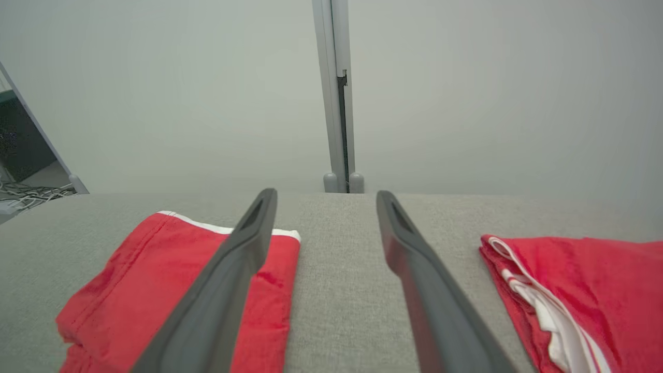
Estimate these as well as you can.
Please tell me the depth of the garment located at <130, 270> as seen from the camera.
About 0.212 m
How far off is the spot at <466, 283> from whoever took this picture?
About 0.236 m
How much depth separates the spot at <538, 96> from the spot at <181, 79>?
About 0.122 m
